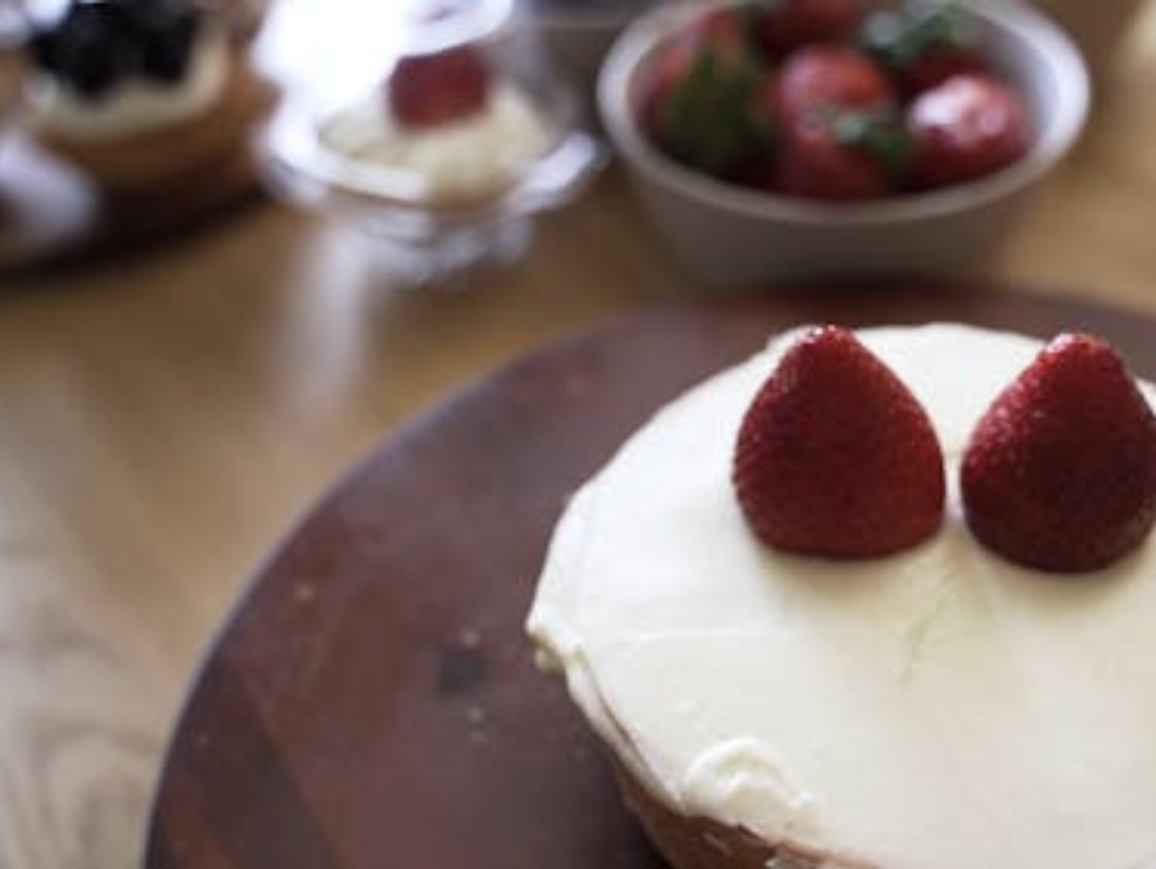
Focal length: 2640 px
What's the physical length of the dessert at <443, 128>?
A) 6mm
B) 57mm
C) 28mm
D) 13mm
B
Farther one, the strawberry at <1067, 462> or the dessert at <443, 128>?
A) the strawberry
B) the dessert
B
